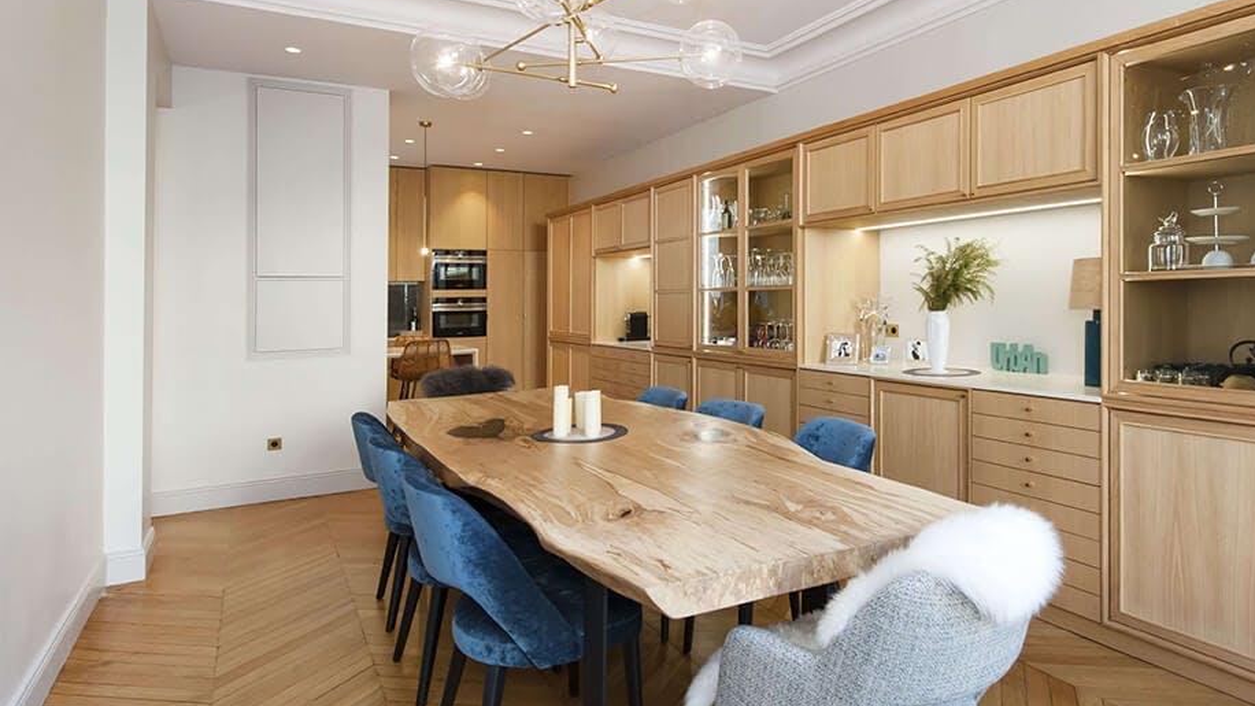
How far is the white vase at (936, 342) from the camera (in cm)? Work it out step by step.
Opposite edges: (938, 310), (938, 374)
Real size ≈ 30.8 cm
Size in pixels = 374 - 310 = 64 px
Focal length ≈ 780 px
Distance = focal length × real size / size in pixels = 780 × 30.8 / 64 = 375.4 cm
